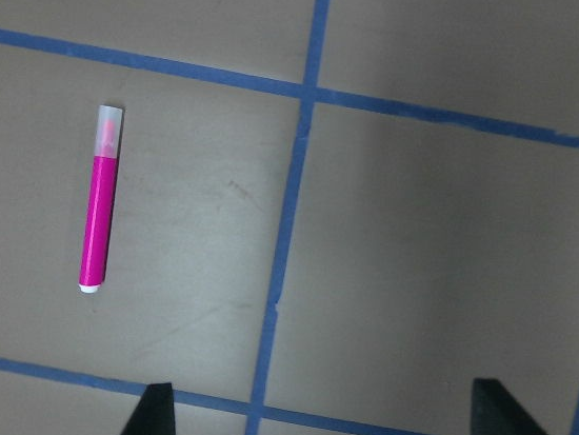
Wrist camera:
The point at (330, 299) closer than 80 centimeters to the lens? Yes
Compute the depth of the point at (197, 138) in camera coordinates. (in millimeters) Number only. 348
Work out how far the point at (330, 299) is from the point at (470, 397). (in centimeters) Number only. 13.4
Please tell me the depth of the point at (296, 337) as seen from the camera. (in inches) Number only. 14.4
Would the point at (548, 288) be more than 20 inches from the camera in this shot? No
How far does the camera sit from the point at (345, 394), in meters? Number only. 0.371
